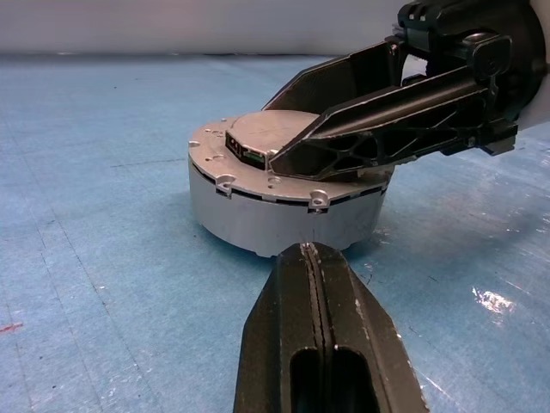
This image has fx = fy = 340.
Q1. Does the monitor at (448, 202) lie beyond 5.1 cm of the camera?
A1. Not in the image

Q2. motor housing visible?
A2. Yes

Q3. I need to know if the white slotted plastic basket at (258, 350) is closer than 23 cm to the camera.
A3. White slotted plastic basket not visible

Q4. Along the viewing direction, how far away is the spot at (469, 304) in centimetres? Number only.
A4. 13.5

